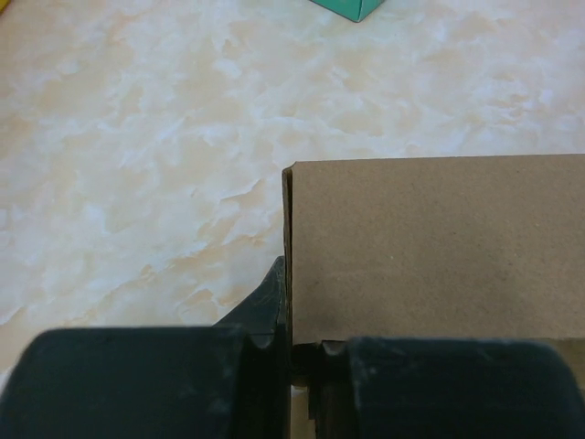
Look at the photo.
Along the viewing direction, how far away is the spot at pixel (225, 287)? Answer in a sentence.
Along the camera's viewing axis, the spot at pixel (225, 287) is 18.7 centimetres out.

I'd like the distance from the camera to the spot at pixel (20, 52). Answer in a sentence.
In camera coordinates, the spot at pixel (20, 52) has a depth of 28.8 centimetres.

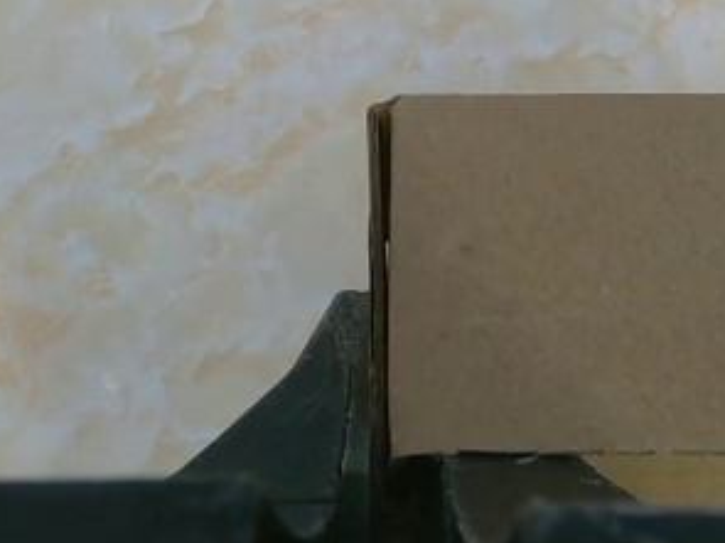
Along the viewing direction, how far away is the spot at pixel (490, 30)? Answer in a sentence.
Along the camera's viewing axis, the spot at pixel (490, 30) is 39.4 centimetres out.

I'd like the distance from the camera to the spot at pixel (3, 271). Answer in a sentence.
In camera coordinates, the spot at pixel (3, 271) has a depth of 34.7 centimetres.

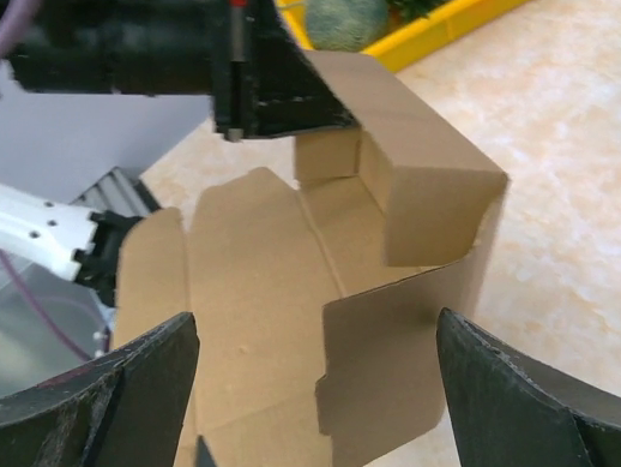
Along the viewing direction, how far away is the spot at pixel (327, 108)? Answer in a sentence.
Along the camera's viewing axis, the spot at pixel (327, 108) is 32.0 centimetres out.

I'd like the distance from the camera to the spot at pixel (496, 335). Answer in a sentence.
In camera coordinates, the spot at pixel (496, 335) has a depth of 43.7 centimetres.

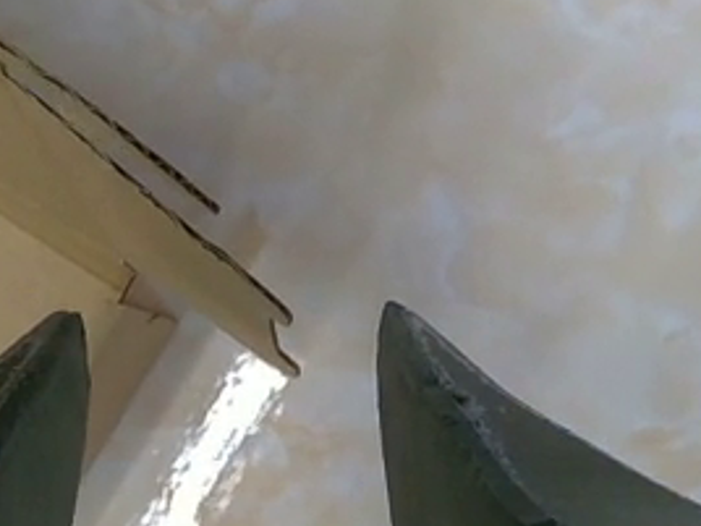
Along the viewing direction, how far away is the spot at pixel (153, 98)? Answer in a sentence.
Along the camera's viewing axis, the spot at pixel (153, 98) is 27.2 centimetres out.

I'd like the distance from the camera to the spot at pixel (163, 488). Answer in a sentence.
In camera coordinates, the spot at pixel (163, 488) has a depth of 25.7 centimetres.

